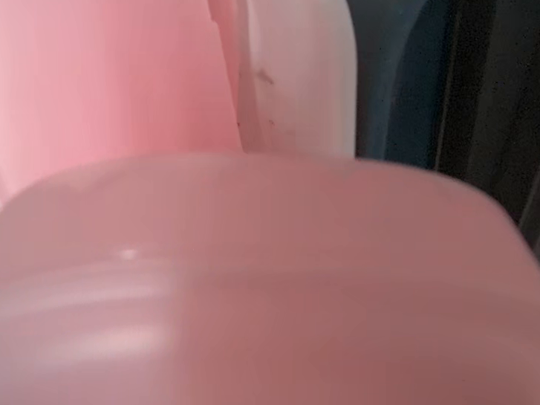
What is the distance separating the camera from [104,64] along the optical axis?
0.129 m

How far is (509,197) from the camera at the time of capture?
0.668ft

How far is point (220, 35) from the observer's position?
138 mm

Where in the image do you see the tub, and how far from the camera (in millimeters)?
(83,36), 125 millimeters

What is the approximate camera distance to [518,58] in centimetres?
18.7

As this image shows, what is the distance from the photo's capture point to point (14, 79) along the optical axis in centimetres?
12.3

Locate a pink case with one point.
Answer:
[259, 360]

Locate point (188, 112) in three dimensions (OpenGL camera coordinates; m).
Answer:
(-0.024, 0.024, -0.141)

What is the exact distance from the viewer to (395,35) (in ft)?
0.419

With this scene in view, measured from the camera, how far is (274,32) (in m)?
0.135

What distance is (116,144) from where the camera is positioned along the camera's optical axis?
0.137 metres
